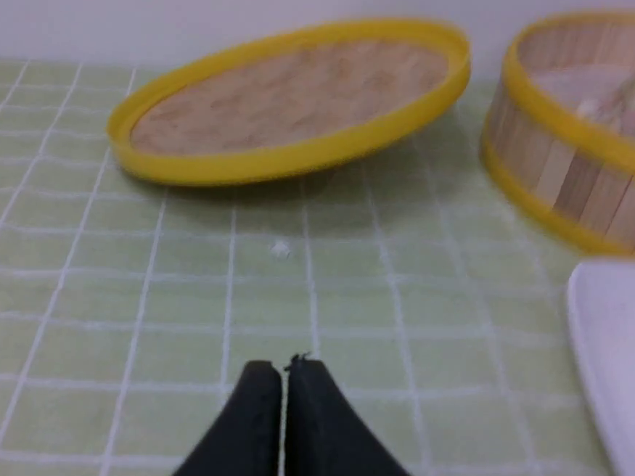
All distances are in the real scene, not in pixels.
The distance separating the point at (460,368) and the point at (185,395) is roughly 5.7 in.
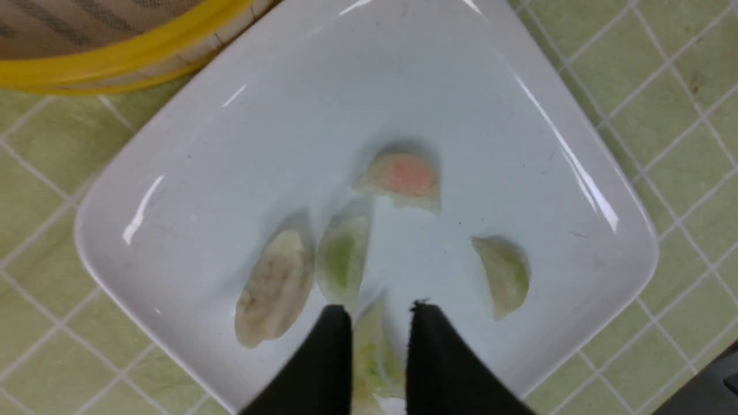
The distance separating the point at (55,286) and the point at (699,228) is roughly 13.9 in.
